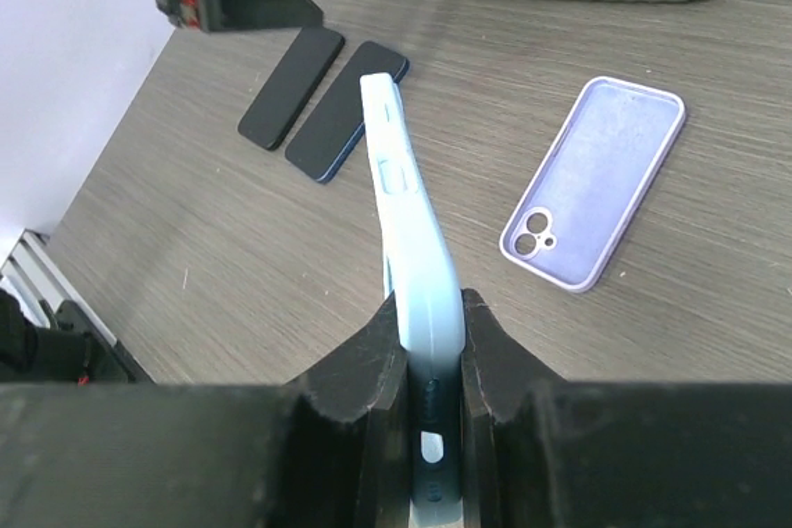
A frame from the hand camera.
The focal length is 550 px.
how long is the lilac case near (595, 182) Answer: 15.3 centimetres
I want to know how far the lilac case near (595, 182) is from the camera. Answer: 38.0 centimetres
How far away does the light blue case near (410, 220) sit from the point where this was shot? Answer: 11.7 centimetres
